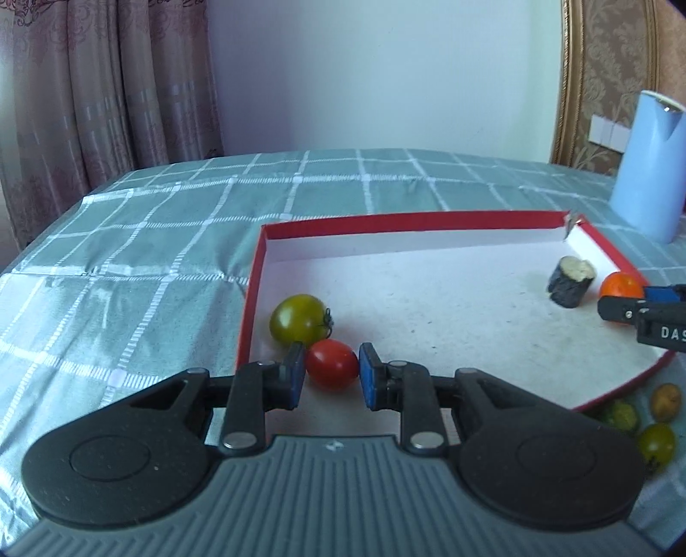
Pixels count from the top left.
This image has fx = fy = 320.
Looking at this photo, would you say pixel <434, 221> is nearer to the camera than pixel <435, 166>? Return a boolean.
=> True
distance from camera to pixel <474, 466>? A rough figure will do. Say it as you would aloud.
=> Five centimetres.
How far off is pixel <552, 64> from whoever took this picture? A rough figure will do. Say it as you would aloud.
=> Sixty-seven centimetres.
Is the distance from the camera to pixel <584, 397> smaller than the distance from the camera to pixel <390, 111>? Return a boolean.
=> True
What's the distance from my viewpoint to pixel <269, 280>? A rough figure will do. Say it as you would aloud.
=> Twenty-three centimetres.
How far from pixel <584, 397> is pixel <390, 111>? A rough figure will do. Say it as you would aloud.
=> One hundred two centimetres.
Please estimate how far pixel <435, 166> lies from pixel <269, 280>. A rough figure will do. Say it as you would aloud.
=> Thirty-six centimetres.
